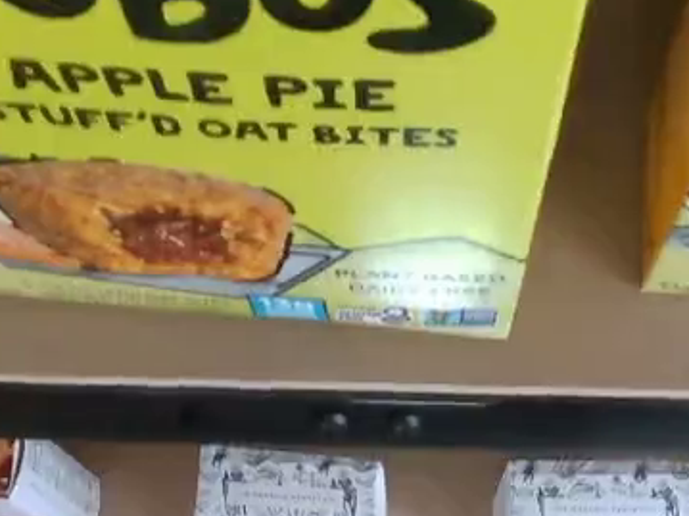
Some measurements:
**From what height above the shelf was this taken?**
0.282 m.

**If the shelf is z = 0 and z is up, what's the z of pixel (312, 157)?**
0.085 m.

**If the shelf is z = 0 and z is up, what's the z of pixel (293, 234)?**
0.054 m.

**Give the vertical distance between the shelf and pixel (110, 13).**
0.123 m.

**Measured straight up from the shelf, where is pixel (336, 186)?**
0.075 m.

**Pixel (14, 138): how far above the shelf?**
0.085 m.

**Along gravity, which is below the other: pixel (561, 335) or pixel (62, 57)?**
Pixel (561, 335).

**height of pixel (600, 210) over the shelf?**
0.000 m.

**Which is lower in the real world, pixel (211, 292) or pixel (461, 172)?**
Pixel (211, 292).

